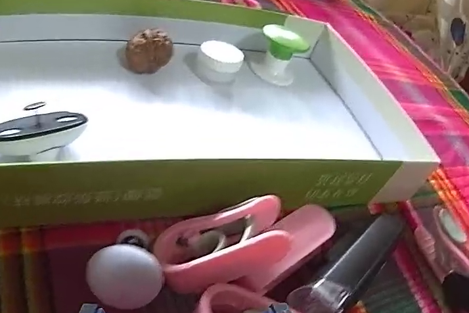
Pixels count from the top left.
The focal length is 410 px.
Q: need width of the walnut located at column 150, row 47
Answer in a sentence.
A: My estimate is 2.8 centimeters.
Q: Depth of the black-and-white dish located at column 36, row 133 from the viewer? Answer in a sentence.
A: It's 14.6 centimeters away.
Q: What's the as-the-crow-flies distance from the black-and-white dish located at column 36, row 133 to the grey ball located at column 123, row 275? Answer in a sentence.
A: I get 6.5 centimeters.
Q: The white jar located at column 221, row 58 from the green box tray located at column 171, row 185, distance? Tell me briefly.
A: Straight line: 11.3 centimeters.
